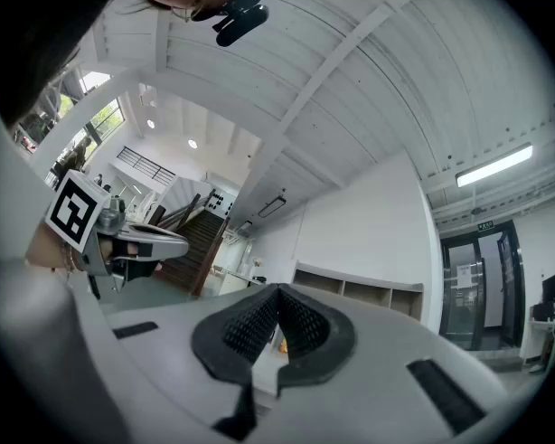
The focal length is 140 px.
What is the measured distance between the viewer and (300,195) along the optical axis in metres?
2.795

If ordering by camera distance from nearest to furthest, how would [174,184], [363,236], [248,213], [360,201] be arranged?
[363,236] → [360,201] → [174,184] → [248,213]

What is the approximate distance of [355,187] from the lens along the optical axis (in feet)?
5.615

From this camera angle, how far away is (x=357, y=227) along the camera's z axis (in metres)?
1.430

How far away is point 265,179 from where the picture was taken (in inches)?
105.14

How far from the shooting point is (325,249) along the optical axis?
175.3 centimetres

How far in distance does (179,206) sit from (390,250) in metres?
4.628

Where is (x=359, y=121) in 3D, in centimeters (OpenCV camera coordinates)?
(91.8, -113.2, 117.5)

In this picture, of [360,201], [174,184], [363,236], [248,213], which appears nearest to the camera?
[363,236]

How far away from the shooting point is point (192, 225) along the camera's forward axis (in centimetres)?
463.7

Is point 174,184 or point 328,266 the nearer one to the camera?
point 328,266

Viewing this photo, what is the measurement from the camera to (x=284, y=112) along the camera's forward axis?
4.536ft

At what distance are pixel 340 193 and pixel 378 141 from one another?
915mm

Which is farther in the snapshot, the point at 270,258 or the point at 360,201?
the point at 270,258

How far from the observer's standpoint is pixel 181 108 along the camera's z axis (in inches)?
128.36

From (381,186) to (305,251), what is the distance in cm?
143.8

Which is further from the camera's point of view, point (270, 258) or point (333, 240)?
point (270, 258)

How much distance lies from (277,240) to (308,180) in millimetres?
1674

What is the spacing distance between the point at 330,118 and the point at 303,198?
1.698 meters

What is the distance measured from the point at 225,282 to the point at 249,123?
2312 millimetres

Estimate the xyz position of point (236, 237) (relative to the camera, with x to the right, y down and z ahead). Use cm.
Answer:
(-192.3, 72.1, 620.7)

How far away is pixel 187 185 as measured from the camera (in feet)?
11.110

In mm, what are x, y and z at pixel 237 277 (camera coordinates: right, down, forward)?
(-643, 880, 2048)
